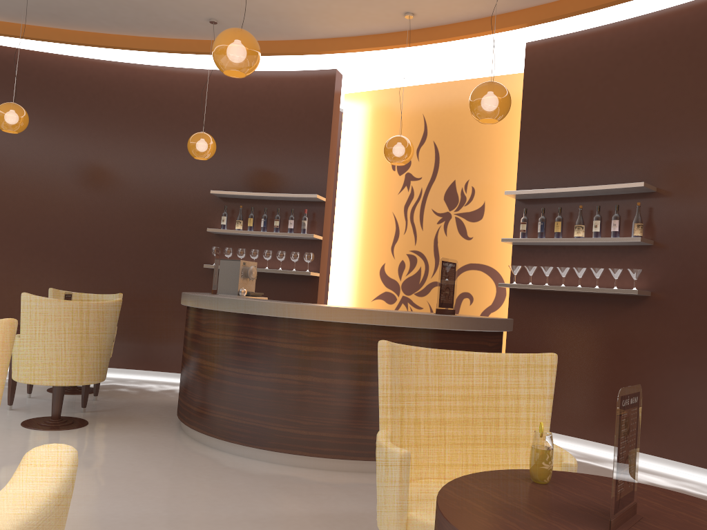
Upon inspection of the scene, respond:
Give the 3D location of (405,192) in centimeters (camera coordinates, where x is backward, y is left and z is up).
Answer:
(-741, -63, 88)

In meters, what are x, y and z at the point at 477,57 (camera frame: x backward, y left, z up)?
(-6.67, -1.35, 2.26)

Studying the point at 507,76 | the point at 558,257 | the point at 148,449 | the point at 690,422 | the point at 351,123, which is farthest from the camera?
the point at 351,123

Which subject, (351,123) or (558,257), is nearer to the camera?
(558,257)

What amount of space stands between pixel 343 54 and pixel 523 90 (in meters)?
2.09

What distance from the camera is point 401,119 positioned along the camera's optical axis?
752 centimetres

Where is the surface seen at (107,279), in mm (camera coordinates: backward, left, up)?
(-7334, 2948, -178)

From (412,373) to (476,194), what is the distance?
4.74m

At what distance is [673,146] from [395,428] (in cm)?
391

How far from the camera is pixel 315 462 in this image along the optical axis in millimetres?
4124

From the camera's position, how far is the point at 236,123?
7398 mm

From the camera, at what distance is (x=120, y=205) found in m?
7.39

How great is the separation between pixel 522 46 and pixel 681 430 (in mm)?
3939

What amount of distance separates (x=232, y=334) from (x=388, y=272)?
3.34 meters

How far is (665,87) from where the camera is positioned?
5.09 metres

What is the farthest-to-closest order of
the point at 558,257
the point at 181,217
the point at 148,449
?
1. the point at 181,217
2. the point at 558,257
3. the point at 148,449

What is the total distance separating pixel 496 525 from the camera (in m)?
1.42

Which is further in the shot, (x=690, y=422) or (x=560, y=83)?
(x=560, y=83)

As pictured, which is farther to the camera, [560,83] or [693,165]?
[560,83]

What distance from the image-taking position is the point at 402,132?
295 inches

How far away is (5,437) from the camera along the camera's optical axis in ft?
14.1

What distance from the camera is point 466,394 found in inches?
102

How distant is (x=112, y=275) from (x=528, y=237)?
189 inches
